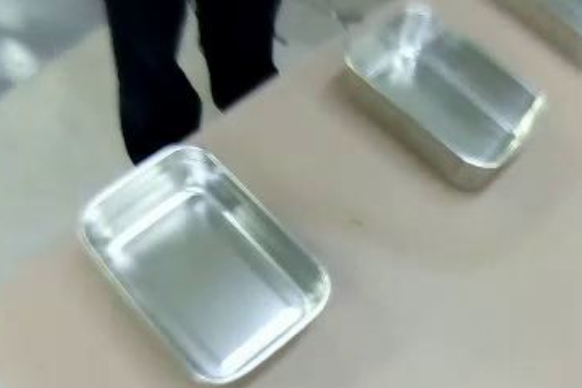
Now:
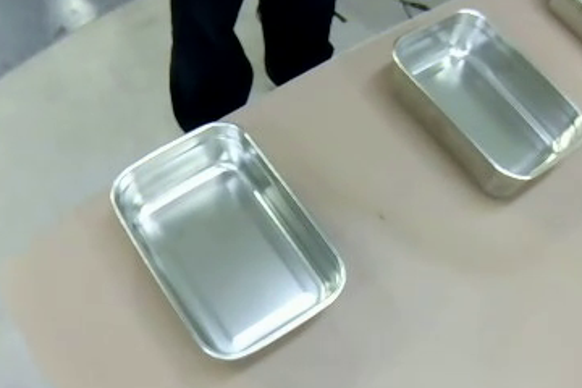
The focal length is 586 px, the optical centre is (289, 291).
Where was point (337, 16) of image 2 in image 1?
[277, 39]
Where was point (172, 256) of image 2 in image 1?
[148, 287]
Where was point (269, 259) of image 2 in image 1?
[248, 278]
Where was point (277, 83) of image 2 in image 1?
[224, 110]
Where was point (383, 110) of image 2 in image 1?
[342, 117]
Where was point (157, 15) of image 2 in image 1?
[99, 57]
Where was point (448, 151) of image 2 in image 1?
[412, 149]
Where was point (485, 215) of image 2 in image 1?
[457, 208]
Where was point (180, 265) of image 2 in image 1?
[158, 296]
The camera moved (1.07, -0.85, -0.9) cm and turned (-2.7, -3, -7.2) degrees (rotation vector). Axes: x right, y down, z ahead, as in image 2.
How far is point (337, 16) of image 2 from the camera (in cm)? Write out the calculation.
Same point in image 1: (277, 39)
Lens distortion: too large to triangulate
Estimated depth: about 171.9 cm
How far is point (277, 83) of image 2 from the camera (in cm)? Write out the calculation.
Same point in image 1: (224, 110)
Lens distortion: too large to triangulate
Estimated depth: about 154.5 cm
